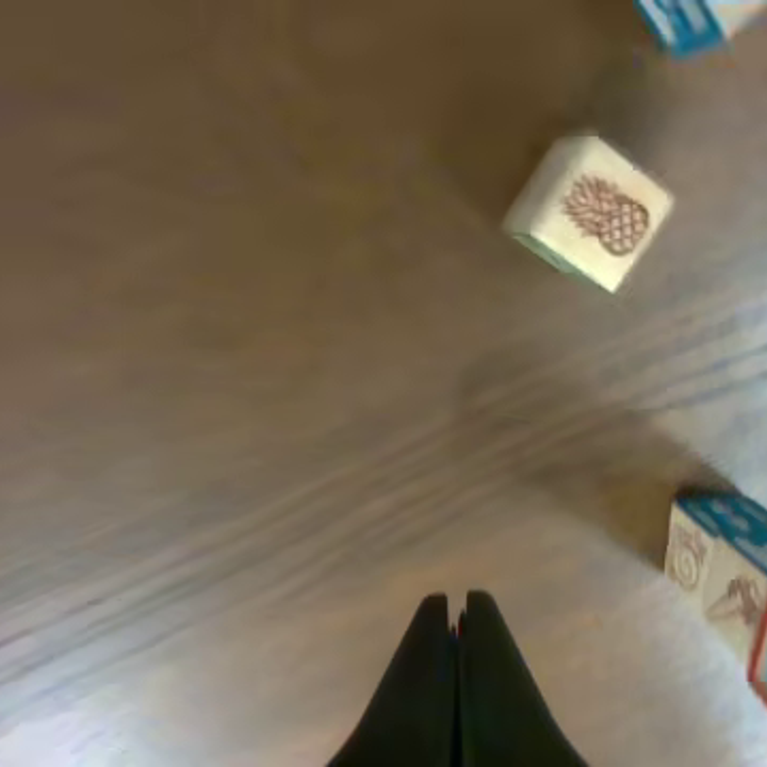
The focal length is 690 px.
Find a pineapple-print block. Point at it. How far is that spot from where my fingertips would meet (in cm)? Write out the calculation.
Where the fingertips would meet: at (457, 630), depth ≈ 9.5 cm
Pineapple-print block: at (593, 205), depth ≈ 18.3 cm
Ahead = object depth - fingertip depth = 18.3 - 9.5 = 8.8 cm
Right of the fingertips ≈ 3.5 cm
Down from the fingertips ≈ -8.1 cm
Distance = √(ahead² + right² + down²) = √(8.8² + 3.5² + (-8.1)²) = 12.5 cm
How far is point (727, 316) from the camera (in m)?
0.233
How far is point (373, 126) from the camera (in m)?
0.197
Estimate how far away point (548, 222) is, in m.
0.182
